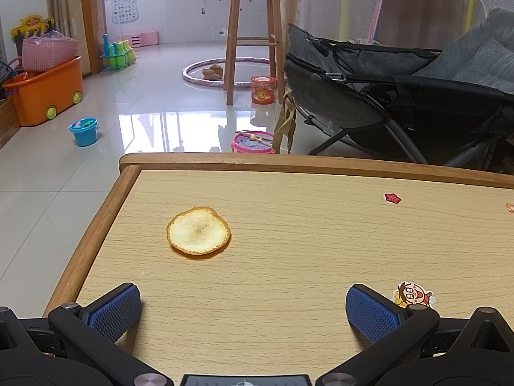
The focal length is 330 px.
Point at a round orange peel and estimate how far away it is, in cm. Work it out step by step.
Location: (198, 231)
Edges: (169, 243), (226, 221)
Size in the image = sqrt((226 - 169)^2 + (243 - 221)^2) = 61 px
True size ≈ 4.0 cm
Distance from the camera = focal length * true size / size in the image = 330 * 4.0 / 61 = 21.6 cm
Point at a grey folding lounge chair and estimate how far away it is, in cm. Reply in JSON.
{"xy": [433, 86], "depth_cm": 48.4}
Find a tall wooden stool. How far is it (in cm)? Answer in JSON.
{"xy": [234, 17], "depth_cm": 146.3}
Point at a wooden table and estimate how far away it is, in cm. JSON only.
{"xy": [293, 224], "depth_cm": 21.6}
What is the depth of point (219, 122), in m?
1.487
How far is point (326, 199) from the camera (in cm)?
23.8
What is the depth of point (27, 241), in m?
0.846
